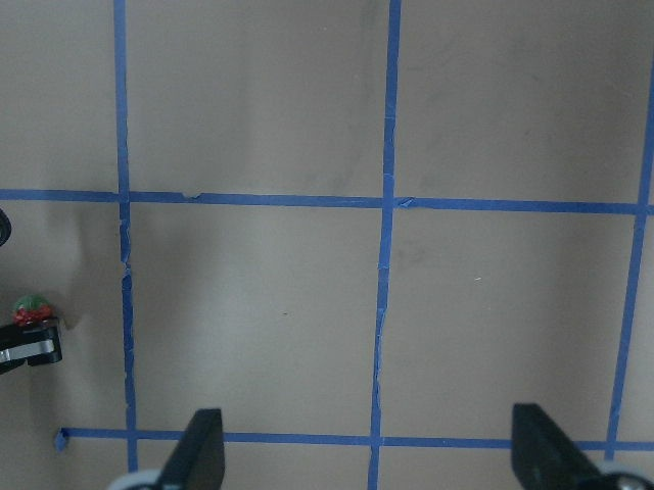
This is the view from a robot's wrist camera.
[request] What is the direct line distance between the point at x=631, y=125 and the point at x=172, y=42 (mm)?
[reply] 417 millimetres.
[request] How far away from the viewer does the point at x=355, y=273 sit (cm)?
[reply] 44.8 centimetres.
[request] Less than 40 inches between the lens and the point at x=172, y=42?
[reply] Yep.
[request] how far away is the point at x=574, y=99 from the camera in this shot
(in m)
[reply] 0.424 metres.
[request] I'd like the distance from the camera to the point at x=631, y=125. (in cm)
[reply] 42.7 centimetres.
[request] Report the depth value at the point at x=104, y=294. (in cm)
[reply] 44.9 centimetres.
